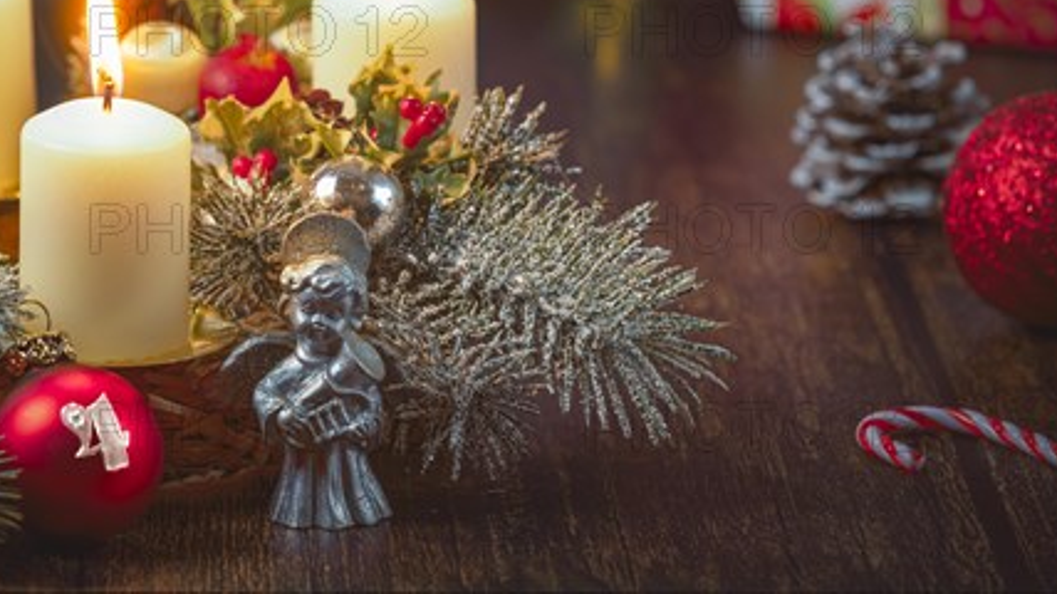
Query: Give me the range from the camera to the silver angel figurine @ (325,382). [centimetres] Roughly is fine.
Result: 106 cm.
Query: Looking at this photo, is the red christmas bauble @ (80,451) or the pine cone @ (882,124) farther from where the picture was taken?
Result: The pine cone.
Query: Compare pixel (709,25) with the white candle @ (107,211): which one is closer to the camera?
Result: The white candle @ (107,211).
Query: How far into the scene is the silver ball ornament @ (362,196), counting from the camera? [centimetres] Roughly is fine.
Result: 109 cm.
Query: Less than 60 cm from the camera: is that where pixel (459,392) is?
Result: Nope.
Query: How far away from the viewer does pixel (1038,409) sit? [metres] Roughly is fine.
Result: 1.22 m.
